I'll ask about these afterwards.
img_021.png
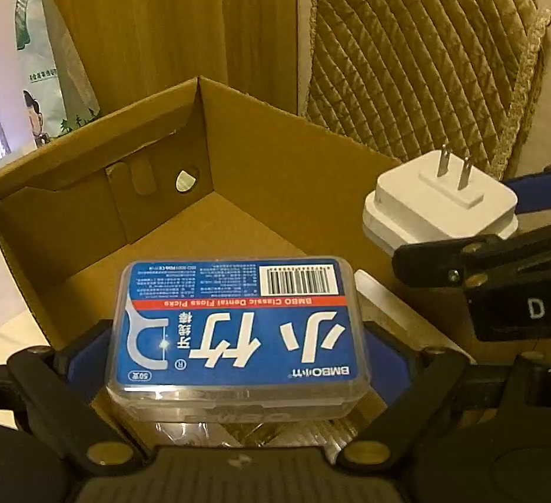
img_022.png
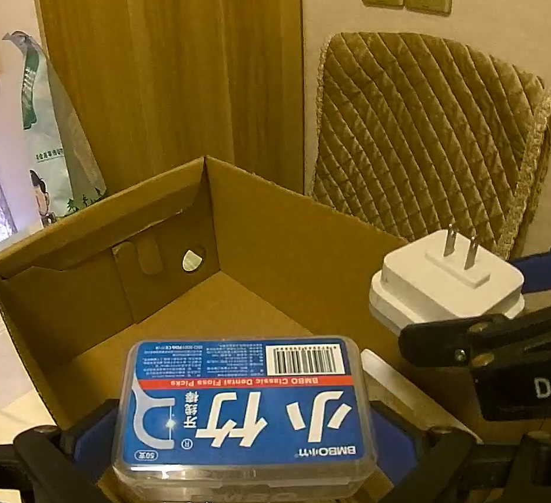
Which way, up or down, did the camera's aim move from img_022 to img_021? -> down
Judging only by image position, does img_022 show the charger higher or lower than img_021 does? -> lower
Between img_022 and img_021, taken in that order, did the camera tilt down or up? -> down
